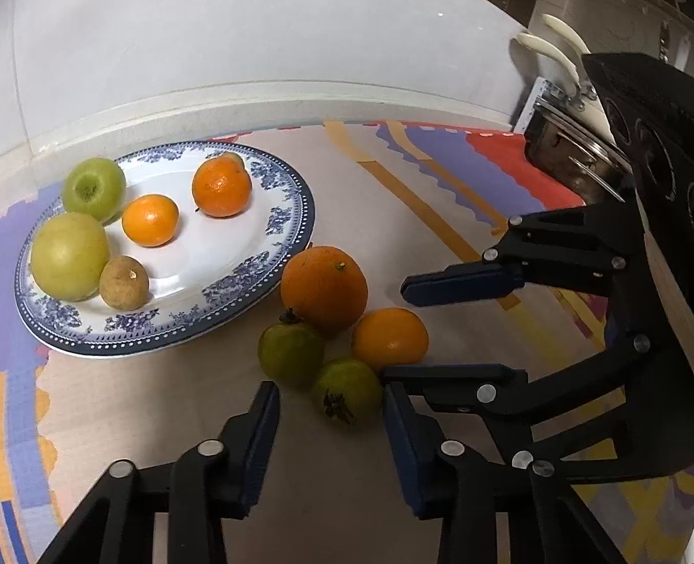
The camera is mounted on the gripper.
camera range to the spot at pixel column 266, row 174: 227mm
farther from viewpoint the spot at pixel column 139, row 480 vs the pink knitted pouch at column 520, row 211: no pink knitted pouch in this image
the blue-rimmed white plate at column 254, row 280 depth estimate: 152mm
camera range to the patterned mat at column 386, row 209: 243mm
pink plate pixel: not visible
sensor-to-spot at pixel column 461, row 75 distance: 372mm
